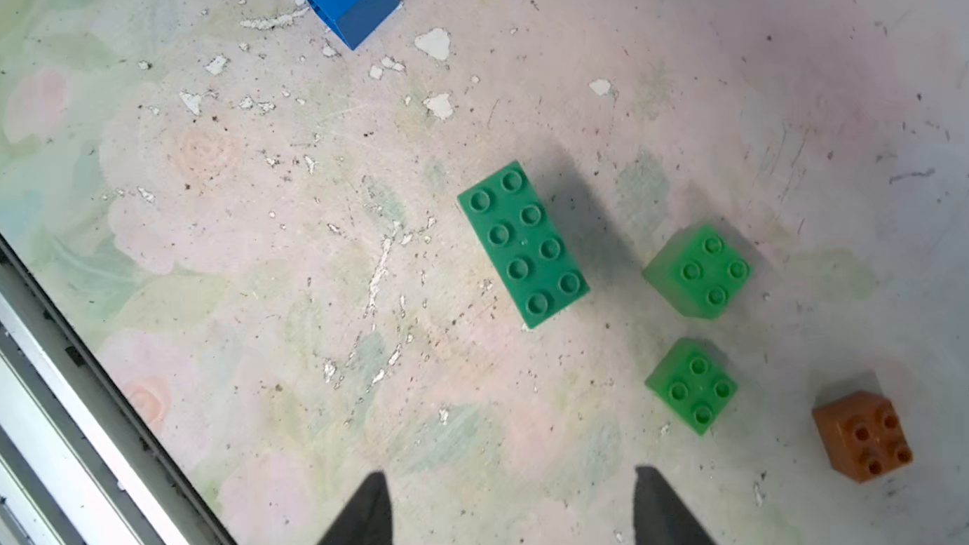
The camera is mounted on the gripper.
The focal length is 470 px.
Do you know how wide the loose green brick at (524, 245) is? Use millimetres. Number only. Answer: 32
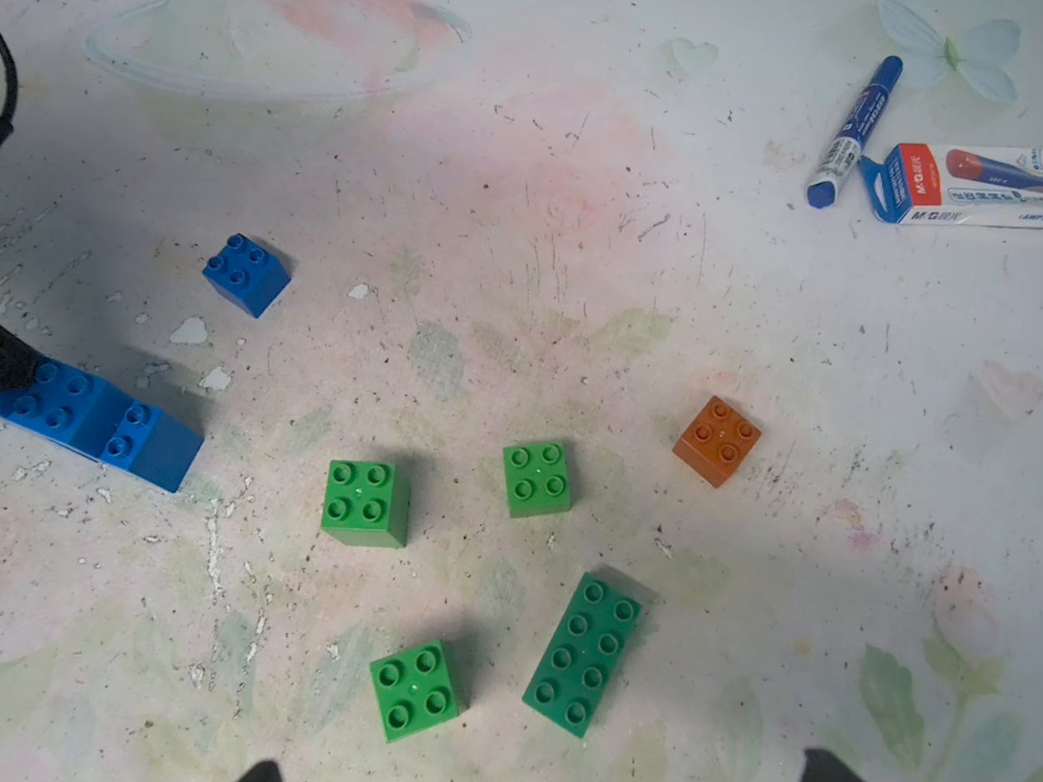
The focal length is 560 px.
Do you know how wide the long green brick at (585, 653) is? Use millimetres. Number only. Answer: 32
